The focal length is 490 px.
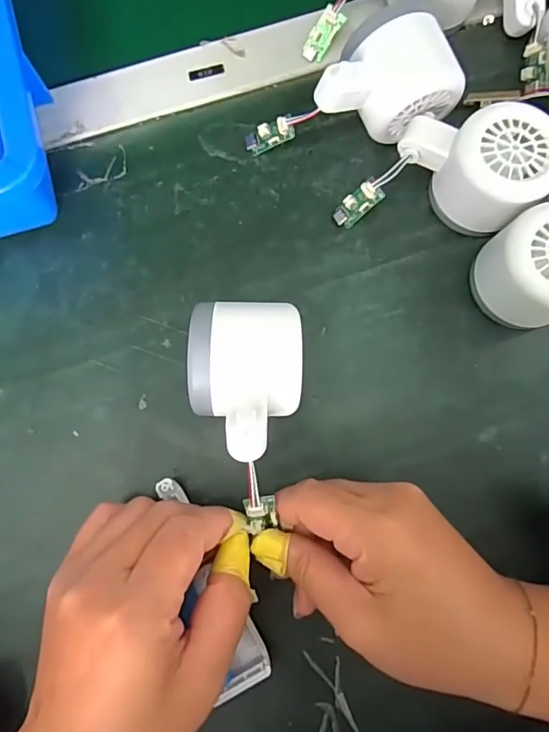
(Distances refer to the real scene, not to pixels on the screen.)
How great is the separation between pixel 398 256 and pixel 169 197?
147 mm

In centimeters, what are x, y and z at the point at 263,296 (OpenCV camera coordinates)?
(-0.7, -4.3, 29.4)

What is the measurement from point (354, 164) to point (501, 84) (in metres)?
0.114

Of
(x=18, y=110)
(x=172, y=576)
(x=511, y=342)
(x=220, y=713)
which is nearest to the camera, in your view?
(x=172, y=576)

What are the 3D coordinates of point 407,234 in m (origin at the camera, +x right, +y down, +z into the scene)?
(0.082, -0.082, 0.301)

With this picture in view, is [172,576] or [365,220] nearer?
[172,576]

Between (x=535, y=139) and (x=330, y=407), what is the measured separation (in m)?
0.182

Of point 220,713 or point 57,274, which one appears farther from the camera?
point 57,274

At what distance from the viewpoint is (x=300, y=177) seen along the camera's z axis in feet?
0.999

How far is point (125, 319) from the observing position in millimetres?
290

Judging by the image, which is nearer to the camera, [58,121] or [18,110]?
[18,110]

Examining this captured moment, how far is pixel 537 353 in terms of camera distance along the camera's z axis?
29.0 cm

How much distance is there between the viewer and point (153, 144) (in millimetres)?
305

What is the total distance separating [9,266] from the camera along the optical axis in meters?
0.291

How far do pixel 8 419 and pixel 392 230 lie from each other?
0.253 meters

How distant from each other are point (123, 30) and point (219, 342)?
0.348 m

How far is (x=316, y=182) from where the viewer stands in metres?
0.304

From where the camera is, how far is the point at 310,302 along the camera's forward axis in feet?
0.964

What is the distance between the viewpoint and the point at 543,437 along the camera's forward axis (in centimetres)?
28.3

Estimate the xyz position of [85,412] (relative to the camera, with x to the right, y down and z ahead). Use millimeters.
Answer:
(-108, 26, 282)

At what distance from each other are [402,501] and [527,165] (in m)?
0.184

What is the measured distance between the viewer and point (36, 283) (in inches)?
11.47

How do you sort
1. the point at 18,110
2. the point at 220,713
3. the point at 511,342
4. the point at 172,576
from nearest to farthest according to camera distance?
the point at 172,576 → the point at 18,110 → the point at 220,713 → the point at 511,342
